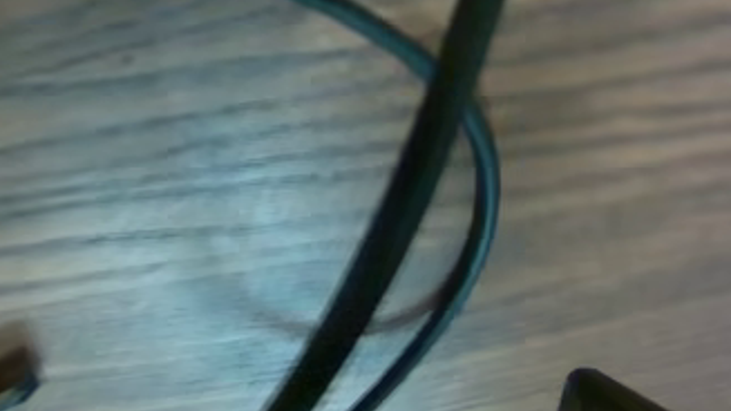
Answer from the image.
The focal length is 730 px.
Query: Does the spot at pixel (457, 298) lie farther from the camera than the spot at pixel (665, 351)?
Result: No.
Query: Distance of the spot at pixel (481, 291) from the lens? Measure in meters. Reply in plain English.
Result: The z-distance from the camera to the spot at pixel (481, 291) is 0.172 metres.
Query: Which of these two is further from the camera: the spot at pixel (419, 378), the spot at pixel (530, 157)? Reply in plain English.
Result: Checking the spot at pixel (419, 378) against the spot at pixel (530, 157), the farther from the camera turns out to be the spot at pixel (419, 378).
Query: Depth estimate for the spot at pixel (356, 63), please. Measure in meters. Reply in plain English.
Result: The spot at pixel (356, 63) lies at roughly 0.132 metres from the camera.
Query: Distance of the spot at pixel (466, 327) from the lens? Measure in meters. Reply in plain English.
Result: Looking through the camera, the spot at pixel (466, 327) is about 0.178 metres away.
Query: How much is the distance from the spot at pixel (419, 378) to the spot at pixel (665, 351)? Measure in meters. Reply in plain English.
Result: The spot at pixel (419, 378) and the spot at pixel (665, 351) are 0.061 metres apart.
Query: Between the spot at pixel (356, 63) and the spot at pixel (481, 291), how far is it? Measure in meters. Reply in plain English.
Result: distance from the spot at pixel (481, 291) to the spot at pixel (356, 63) is roughly 0.066 metres
Query: What is the Euclidean distance between the spot at pixel (457, 298) and the spot at pixel (530, 157)? Measure in meters. Reply in plain English.
Result: A string stretched from the spot at pixel (457, 298) to the spot at pixel (530, 157) would measure 0.035 metres.
